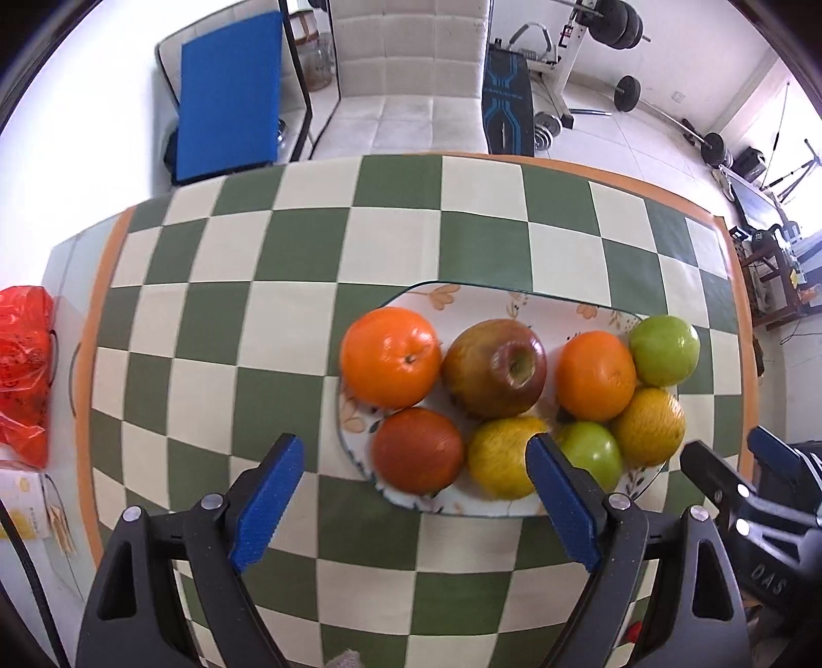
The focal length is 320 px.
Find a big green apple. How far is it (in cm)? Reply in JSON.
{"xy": [664, 350], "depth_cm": 16.8}
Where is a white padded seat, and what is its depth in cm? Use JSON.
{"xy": [405, 92], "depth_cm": 66.0}
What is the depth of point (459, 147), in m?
0.624
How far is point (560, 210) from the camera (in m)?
0.259
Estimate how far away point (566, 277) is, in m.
0.246
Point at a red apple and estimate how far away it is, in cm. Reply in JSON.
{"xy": [496, 368], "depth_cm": 16.7}
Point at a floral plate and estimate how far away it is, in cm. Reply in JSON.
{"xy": [441, 301], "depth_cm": 22.1}
